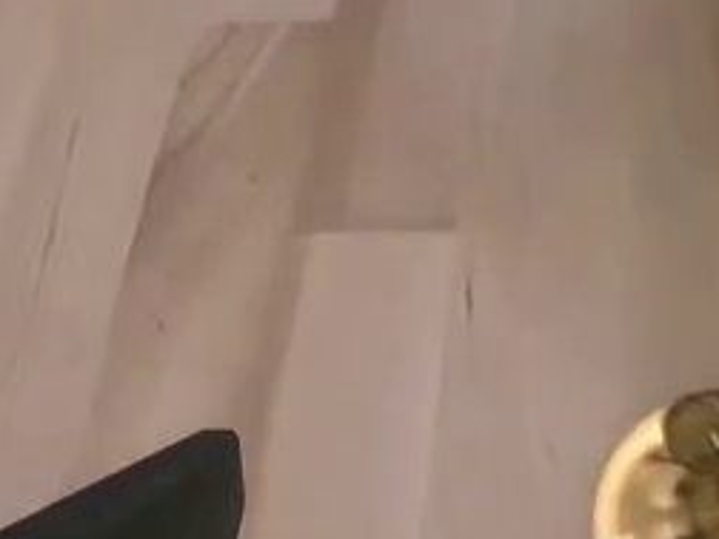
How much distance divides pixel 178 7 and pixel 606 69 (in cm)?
14.4

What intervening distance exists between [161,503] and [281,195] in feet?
0.624

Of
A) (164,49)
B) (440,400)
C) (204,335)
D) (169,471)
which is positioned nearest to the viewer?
(169,471)

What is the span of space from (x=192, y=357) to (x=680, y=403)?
0.126 m

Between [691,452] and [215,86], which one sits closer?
[691,452]

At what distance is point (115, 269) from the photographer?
0.894 ft

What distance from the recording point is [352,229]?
10.29 inches

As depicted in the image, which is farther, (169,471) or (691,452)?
(691,452)

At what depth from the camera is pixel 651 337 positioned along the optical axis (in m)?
0.225

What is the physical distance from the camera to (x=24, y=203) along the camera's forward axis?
0.292 m

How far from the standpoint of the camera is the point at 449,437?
0.736 ft

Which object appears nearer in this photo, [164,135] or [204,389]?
[204,389]

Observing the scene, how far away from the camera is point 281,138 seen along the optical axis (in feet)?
0.929

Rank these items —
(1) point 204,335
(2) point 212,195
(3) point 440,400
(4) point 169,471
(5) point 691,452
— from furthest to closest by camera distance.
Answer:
1. (2) point 212,195
2. (1) point 204,335
3. (3) point 440,400
4. (5) point 691,452
5. (4) point 169,471

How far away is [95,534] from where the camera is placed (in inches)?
3.11

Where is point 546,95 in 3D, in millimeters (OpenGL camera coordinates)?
(55, 51, -270)

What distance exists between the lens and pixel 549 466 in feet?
0.704

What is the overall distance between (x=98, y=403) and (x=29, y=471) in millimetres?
23

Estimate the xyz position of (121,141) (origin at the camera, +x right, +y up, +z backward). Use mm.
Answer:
(-71, 38, -297)

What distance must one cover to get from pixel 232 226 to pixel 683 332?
12.8cm

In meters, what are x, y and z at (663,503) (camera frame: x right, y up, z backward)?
(0.068, -0.052, -0.197)

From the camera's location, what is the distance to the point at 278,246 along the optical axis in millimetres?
264

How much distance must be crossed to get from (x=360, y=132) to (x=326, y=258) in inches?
1.69
